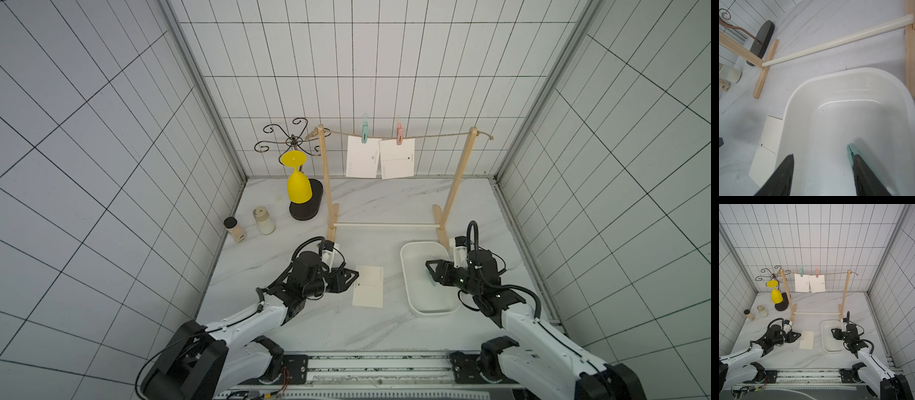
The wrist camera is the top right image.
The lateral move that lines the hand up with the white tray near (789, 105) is 56 mm left.
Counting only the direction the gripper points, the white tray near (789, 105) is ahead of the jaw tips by 91 mm.
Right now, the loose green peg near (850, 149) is 67 mm from the gripper tips.
